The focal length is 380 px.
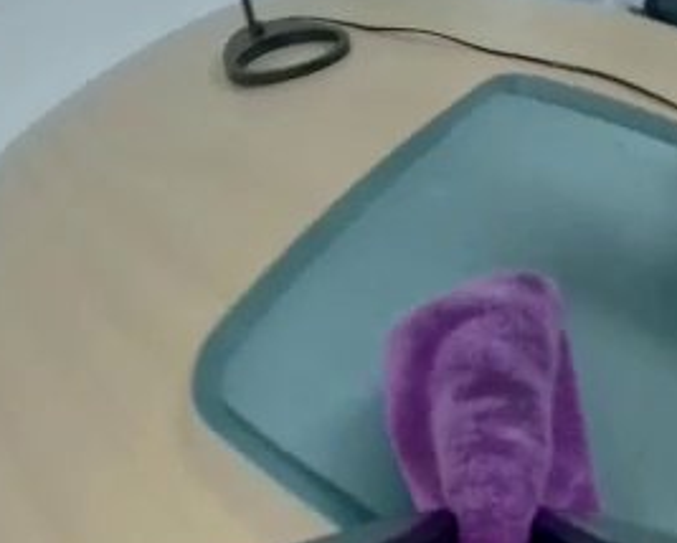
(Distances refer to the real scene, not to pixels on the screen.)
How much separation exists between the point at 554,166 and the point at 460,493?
21.3 centimetres

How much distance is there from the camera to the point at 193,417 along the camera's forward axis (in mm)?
171

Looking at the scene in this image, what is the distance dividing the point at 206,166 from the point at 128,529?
0.817 feet

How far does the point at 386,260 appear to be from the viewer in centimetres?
19.9

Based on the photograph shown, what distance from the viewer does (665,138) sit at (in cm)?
21.4

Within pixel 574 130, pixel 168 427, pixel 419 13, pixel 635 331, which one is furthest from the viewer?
pixel 419 13

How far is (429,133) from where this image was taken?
259 millimetres

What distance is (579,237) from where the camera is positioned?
17.7 centimetres

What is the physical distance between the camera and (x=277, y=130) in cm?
32.0

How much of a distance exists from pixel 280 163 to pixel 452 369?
213 mm

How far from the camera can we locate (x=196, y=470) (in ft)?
0.504

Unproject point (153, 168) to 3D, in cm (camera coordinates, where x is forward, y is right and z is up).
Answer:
(33.2, -15.9, 8.8)

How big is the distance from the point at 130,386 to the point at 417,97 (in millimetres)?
291

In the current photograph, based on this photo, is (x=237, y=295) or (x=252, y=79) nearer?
(x=237, y=295)

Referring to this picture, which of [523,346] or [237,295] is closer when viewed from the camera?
[523,346]

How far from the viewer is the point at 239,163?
299mm

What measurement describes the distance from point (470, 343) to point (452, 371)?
0.012 m

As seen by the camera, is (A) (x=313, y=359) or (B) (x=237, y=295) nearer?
(A) (x=313, y=359)

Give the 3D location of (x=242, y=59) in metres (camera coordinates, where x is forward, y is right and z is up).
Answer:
(0.434, -0.119, 0.240)

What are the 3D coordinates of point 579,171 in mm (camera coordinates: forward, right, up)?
(211, 149, 70)

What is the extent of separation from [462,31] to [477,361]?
0.445 metres

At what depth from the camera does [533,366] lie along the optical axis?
11.0 centimetres

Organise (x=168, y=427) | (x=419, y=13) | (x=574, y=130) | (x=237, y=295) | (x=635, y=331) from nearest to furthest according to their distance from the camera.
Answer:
(x=635, y=331)
(x=168, y=427)
(x=237, y=295)
(x=574, y=130)
(x=419, y=13)
